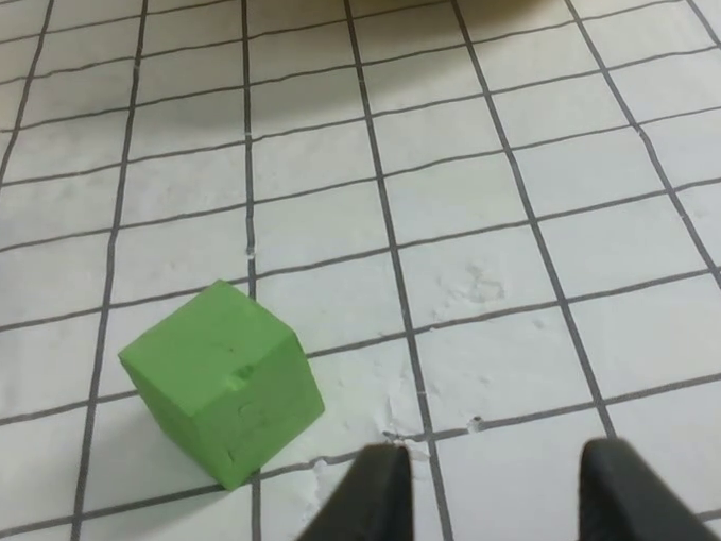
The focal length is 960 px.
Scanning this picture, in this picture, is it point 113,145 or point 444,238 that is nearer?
point 444,238

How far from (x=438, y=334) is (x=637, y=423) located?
66 millimetres

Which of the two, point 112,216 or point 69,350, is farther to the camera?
point 112,216

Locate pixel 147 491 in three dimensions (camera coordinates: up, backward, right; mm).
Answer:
(-60, -270, -58)

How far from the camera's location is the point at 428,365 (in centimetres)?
28.2

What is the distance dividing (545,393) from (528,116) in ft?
0.440

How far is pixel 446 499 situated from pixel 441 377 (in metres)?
0.041

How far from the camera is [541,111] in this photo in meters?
0.362

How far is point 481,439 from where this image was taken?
0.259 metres

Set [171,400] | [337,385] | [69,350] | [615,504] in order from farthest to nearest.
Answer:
[69,350], [337,385], [171,400], [615,504]

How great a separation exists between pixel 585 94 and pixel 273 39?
148mm

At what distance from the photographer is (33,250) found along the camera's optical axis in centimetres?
35.6

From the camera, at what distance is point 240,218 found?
13.71 inches

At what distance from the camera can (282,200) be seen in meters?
0.351

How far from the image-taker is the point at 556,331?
11.08 inches

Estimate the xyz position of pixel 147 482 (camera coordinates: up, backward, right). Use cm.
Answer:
(-5.8, -27.2, -5.8)

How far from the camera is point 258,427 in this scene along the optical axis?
259 mm

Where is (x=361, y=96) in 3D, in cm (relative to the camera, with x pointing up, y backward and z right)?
(7.1, -39.1, 0.1)

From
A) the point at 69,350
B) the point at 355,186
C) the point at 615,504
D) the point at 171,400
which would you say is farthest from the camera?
the point at 355,186

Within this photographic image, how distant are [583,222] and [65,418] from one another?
0.171 meters

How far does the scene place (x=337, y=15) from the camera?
44.2cm

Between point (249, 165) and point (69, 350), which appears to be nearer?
point (69, 350)

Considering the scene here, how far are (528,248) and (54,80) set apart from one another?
24.5 cm
